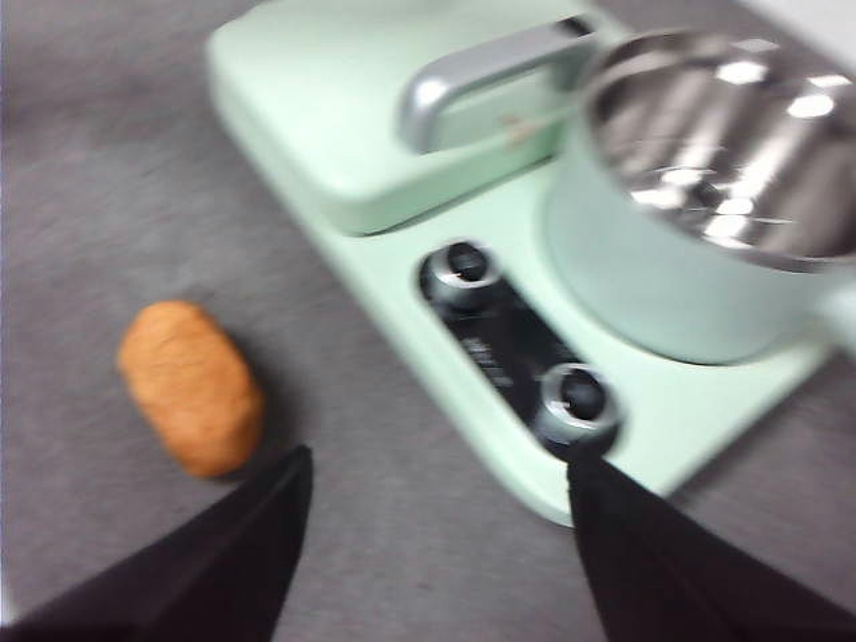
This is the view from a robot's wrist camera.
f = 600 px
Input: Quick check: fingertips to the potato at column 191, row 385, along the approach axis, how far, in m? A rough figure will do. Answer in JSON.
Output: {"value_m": 0.15}
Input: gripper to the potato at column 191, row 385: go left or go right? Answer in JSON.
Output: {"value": "left"}
